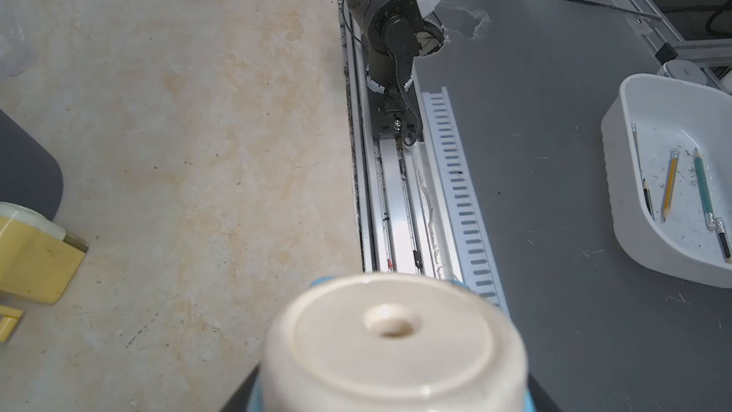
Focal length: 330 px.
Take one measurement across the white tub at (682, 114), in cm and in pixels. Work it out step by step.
True size ≈ 24.2 cm
Opposite edges: (697, 85), (718, 286)
Apparent size = √((718 − 697)² + (286 − 85)²) = 202 px
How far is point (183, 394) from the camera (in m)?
0.288
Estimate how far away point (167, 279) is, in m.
0.337
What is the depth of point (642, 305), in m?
0.346
